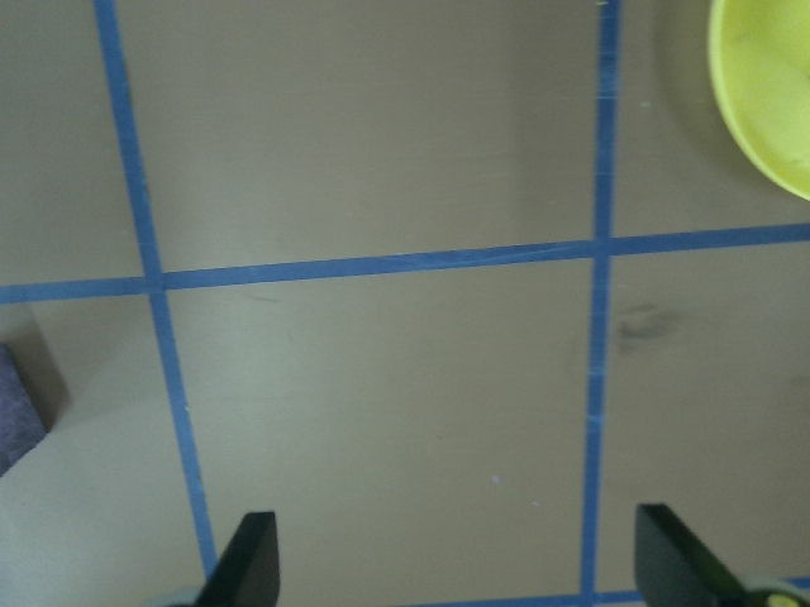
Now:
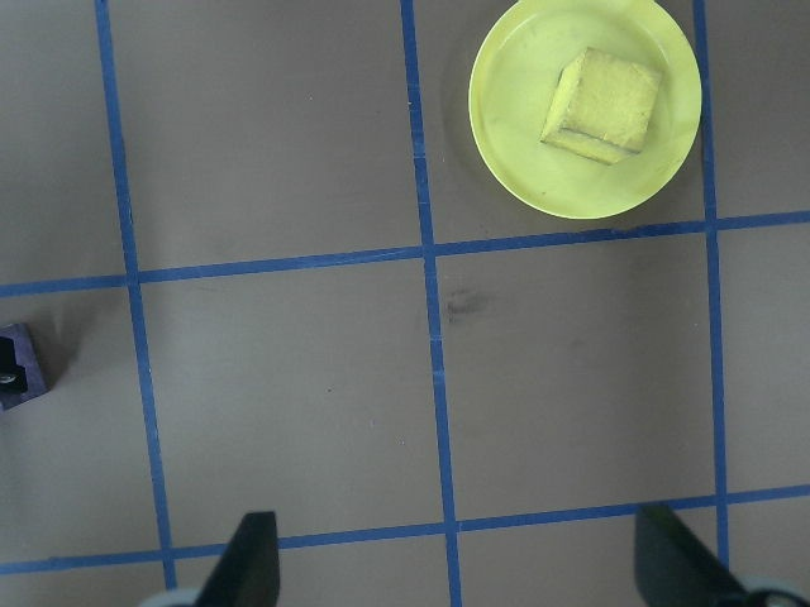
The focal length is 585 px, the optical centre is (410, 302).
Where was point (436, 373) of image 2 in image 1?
[591, 418]
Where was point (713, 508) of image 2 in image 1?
out of view
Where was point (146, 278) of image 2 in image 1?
[174, 283]
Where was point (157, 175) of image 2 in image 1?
[180, 122]
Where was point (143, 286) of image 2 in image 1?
[171, 294]
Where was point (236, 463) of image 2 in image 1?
[310, 524]
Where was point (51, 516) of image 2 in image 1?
[70, 579]
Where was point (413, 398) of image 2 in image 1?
[556, 450]
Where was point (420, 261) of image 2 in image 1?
[588, 262]
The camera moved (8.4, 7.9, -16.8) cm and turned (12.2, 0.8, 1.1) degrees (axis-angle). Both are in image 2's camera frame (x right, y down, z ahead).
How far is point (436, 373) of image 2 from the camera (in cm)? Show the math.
Same point in image 1: (591, 418)
Lens distortion: small
With the camera's turn undone = (591, 418) rotated by (-12.2, -0.8, -1.1) degrees = (598, 551)
Disparity in y = 551 - 373 = 178 px
Pixels from centre = 551 - 302 = 249 px
Depth = (focal length × move down - pixels from centre × move ahead) / disparity = (585 × 7.9 - 249 × (-16.8)) / 178 = (4621.5 - (-4183.2)) / 178 = 8804.7 / 178 = 49.5 cm
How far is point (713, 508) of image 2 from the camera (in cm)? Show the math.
Same point in image 1: out of view, so can't triangulate
Depth by eye ≈ 51.4 cm
